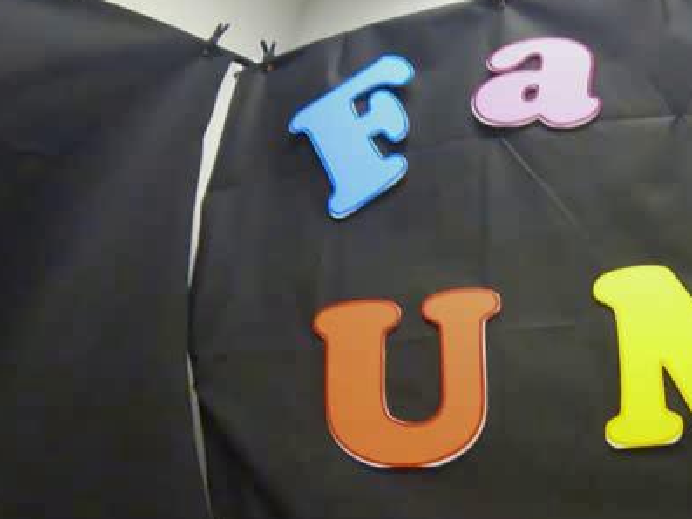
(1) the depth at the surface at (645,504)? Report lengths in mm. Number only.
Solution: 580
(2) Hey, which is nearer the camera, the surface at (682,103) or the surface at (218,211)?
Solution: surface at (682,103)
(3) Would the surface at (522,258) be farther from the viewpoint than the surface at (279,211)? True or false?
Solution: false
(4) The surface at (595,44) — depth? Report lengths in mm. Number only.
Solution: 905
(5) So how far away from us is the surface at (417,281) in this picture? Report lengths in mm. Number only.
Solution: 887
